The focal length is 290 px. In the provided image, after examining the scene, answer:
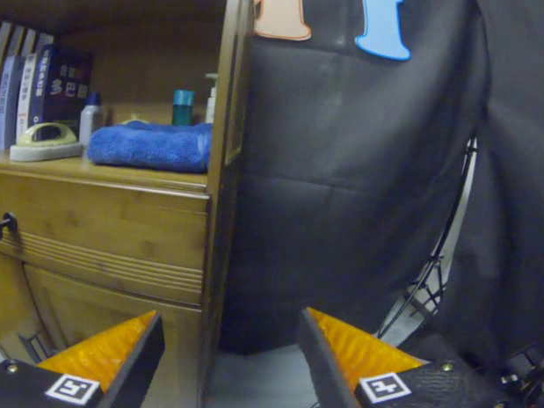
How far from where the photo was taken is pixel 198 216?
0.273 metres

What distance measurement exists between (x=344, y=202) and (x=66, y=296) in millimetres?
628

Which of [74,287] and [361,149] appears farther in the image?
[361,149]

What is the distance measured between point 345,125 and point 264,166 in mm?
229

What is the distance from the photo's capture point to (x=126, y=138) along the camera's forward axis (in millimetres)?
303

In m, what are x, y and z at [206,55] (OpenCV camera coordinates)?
(-0.134, -0.380, 0.550)

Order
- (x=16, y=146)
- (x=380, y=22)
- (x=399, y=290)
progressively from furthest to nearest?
(x=399, y=290) > (x=380, y=22) > (x=16, y=146)

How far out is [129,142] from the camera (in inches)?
11.91

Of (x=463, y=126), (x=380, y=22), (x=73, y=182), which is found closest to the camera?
(x=73, y=182)

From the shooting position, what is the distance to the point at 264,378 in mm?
728

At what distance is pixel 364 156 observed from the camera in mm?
669

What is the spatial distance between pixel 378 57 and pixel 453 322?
1014 mm

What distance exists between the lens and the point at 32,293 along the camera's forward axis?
0.965ft

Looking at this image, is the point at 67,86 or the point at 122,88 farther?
the point at 122,88

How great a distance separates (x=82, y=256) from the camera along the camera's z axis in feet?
0.914

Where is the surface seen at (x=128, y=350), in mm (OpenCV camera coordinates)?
(-55, 68, 91)

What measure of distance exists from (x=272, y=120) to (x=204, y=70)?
0.203m

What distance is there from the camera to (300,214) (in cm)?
70.2

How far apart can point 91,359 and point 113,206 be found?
0.221 meters

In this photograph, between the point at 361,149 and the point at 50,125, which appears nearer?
the point at 50,125

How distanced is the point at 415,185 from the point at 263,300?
0.562m

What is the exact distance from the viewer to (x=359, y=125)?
653 mm

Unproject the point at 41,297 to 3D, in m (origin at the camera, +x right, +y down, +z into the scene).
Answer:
(-0.327, 0.157, 0.295)
